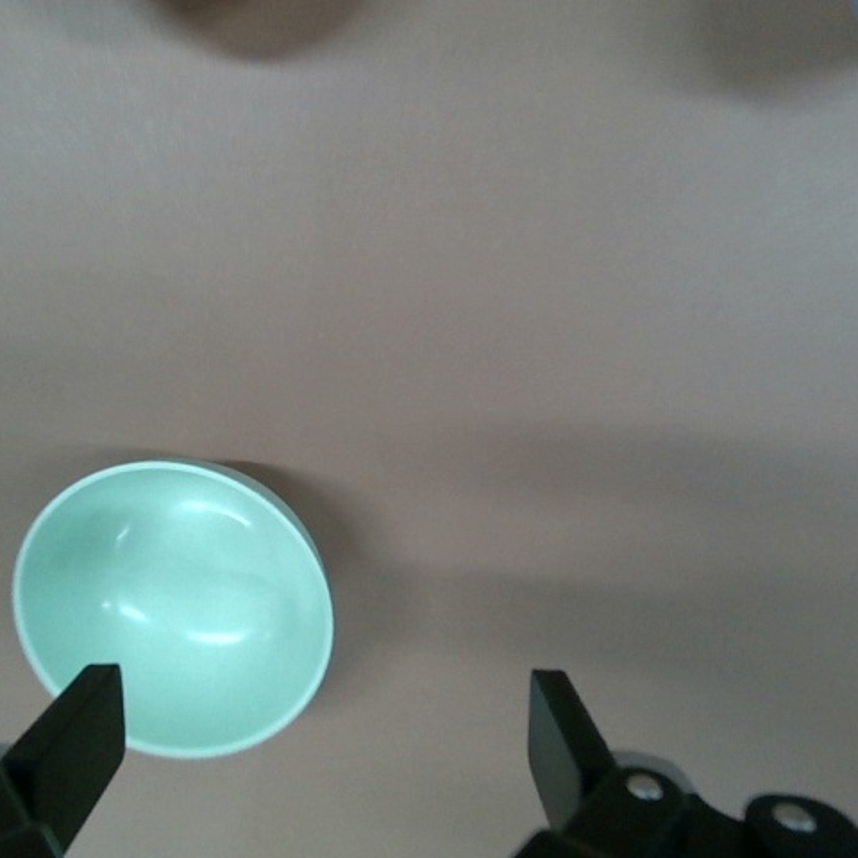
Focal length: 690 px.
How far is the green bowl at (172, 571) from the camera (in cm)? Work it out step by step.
True size ≈ 12.9 cm
Edge pixels: (172, 462), (172, 757)
Size in pixels = 757 - 462 = 295 px
Depth = focal length * true size / size in pixels = 690 * 12.9 / 295 = 30.2 cm
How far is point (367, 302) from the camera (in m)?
0.31
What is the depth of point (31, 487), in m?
0.34
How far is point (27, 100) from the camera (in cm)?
29.4
